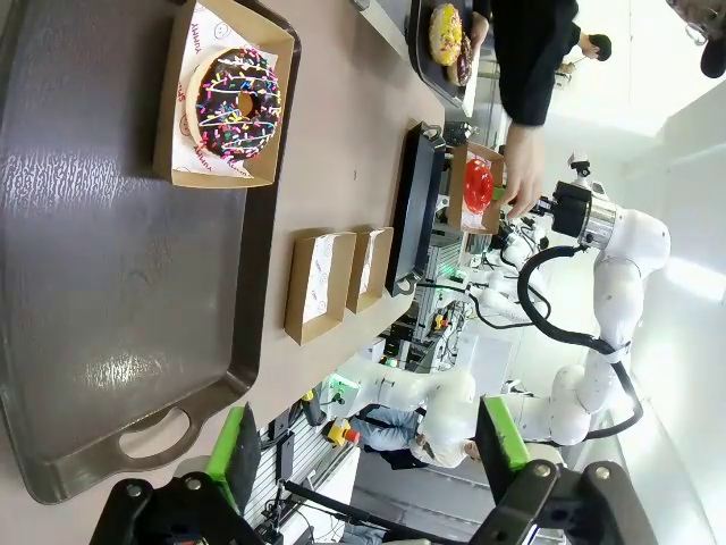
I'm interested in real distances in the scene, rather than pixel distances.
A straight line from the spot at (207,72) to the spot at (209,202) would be 12 cm long.
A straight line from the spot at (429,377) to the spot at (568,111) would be 431 cm long.
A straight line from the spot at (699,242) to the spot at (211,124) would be 395 cm long.
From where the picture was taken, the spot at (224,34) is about 28 cm away.
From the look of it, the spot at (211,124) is 28 cm from the camera.
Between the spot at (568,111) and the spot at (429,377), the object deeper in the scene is the spot at (568,111).
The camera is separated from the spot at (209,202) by 34 cm.
